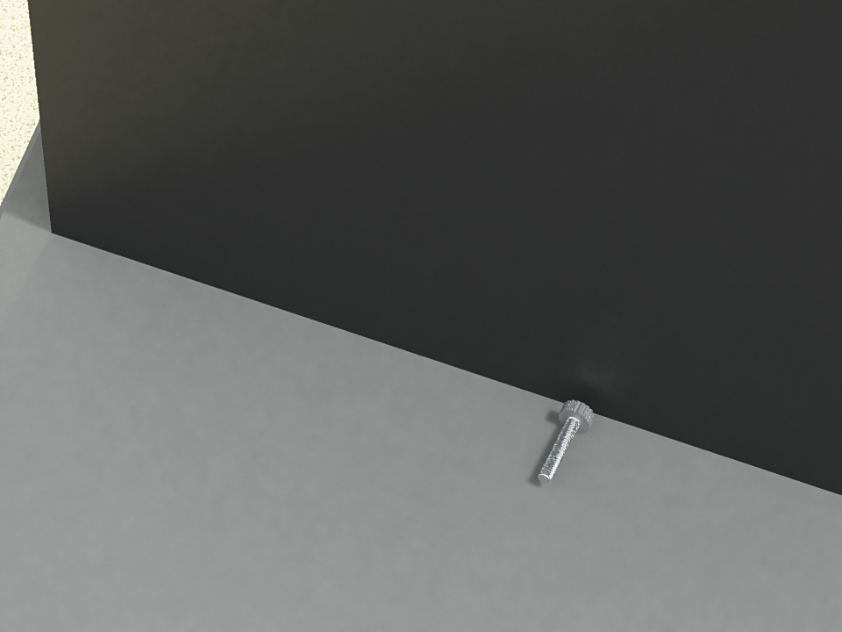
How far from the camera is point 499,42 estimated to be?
2.167ft

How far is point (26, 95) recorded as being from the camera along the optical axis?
1608mm

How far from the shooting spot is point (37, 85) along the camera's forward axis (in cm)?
72.7

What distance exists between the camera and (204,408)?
2.421 ft

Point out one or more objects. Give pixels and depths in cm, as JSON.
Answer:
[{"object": "bolt", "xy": [572, 423], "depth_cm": 73.1}]

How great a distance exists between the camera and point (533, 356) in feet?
2.402

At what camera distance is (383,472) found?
72.9 cm

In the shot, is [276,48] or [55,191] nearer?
[276,48]

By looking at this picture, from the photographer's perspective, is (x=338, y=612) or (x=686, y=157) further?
(x=338, y=612)

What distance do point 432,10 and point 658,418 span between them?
0.381ft

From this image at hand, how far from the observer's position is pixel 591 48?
65.2 cm

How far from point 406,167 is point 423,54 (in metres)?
0.035

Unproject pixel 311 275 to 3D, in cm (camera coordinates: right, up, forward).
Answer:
(-2.3, 0.9, 74.0)

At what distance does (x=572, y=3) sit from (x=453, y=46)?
1.25 inches

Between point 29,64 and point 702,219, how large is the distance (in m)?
0.976

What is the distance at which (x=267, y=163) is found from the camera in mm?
717

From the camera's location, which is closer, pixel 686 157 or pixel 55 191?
pixel 686 157

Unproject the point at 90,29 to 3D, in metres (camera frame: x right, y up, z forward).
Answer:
(-0.067, 0.058, 0.706)
